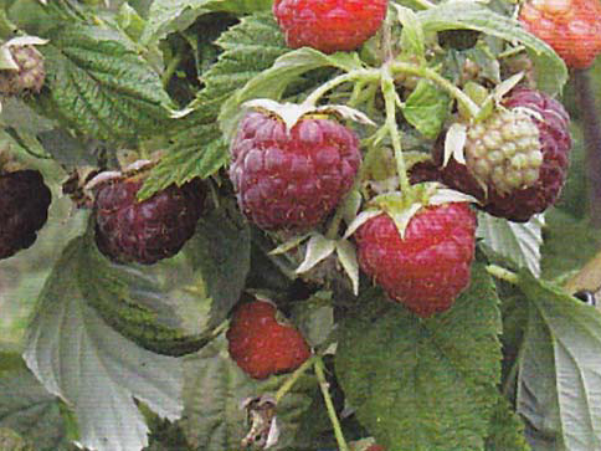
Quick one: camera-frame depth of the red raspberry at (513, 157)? 12.7 inches
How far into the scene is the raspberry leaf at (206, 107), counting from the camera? 13.8 inches
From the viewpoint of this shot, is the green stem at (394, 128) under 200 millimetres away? no
